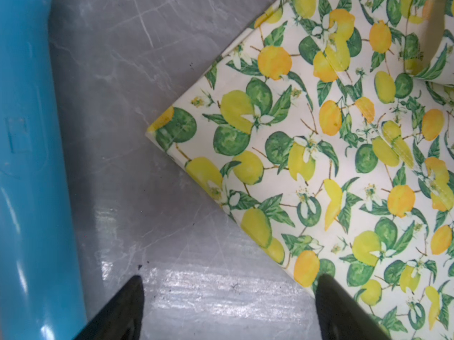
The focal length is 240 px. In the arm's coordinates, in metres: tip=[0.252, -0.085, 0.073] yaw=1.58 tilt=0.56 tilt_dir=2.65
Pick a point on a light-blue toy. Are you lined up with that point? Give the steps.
Light-blue toy: at (6, 129)
Spot straight below the gripper: (206, 239)
Error right in the image ≈ -0.087 m
Error up in the image ≈ 0.061 m
Image right, in the arm's axes = (cos(yaw), sin(yaw)) = (cos(1.58), sin(1.58)) = (-0.009, 1.000)
Image up, in the arm's axes = (-sin(yaw), cos(yaw)) = (-1.000, -0.009)
Move = error right × image right + error up × image up = -0.087 × (-0.009, 1.000) + 0.061 × (-1.000, -0.009) = (-0.060, -0.088) m
Target = tip + move = (0.252, -0.085) + (-0.060, -0.088) = (0.192, -0.173) m
Length of the move = √((-0.060)² + (-0.088)²) = 0.107 m
Lined up (within 0.02 m)? 0.107 ≥ 0.02, so no
